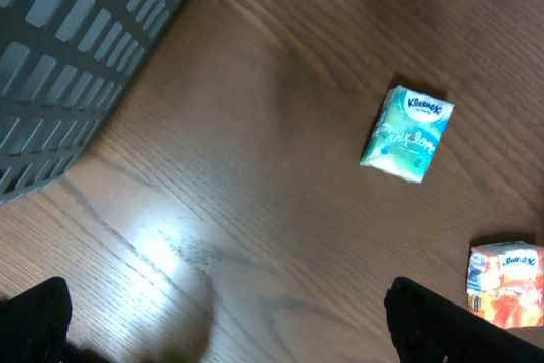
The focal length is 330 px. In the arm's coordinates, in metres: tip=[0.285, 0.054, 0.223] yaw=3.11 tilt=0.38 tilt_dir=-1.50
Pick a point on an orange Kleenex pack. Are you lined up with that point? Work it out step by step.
Orange Kleenex pack: at (506, 280)
Where the gripper would land: (233, 197)
Error right in the image ≈ 0.247 m
Error up in the image ≈ -0.067 m
Image right, in the arm's axes = (cos(yaw), sin(yaw)) = (cos(3.11), sin(3.11)) = (-1.000, 0.032)
Image up, in the arm's axes = (-sin(yaw), cos(yaw)) = (-0.032, -1.000)
Move = error right × image right + error up × image up = 0.247 × (-1.000, 0.032) + (-0.067) × (-0.032, -1.000) = (-0.245, 0.075) m
Target = tip + move = (0.285, 0.054) + (-0.245, 0.075) = (0.040, 0.129) m
Distance to move = √((-0.245)² + 0.075²) = 0.256 m
Lined up (within 0.02 m)? 0.256 ≥ 0.02, so no
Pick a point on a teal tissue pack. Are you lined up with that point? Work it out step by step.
Teal tissue pack: at (416, 114)
Where the gripper would land: (233, 197)
Error right in the image ≈ 0.157 m
Error up in the image ≈ 0.079 m
Image right, in the arm's axes = (cos(yaw), sin(yaw)) = (cos(3.11), sin(3.11)) = (-1.000, 0.032)
Image up, in the arm's axes = (-sin(yaw), cos(yaw)) = (-0.032, -1.000)
Move = error right × image right + error up × image up = 0.157 × (-1.000, 0.032) + 0.079 × (-0.032, -1.000) = (-0.160, -0.074) m
Target = tip + move = (0.285, 0.054) + (-0.160, -0.074) = (0.125, -0.020) m
Distance to move = √((-0.160)² + (-0.074)²) = 0.176 m
Lined up (within 0.02 m)? 0.176 ≥ 0.02, so no
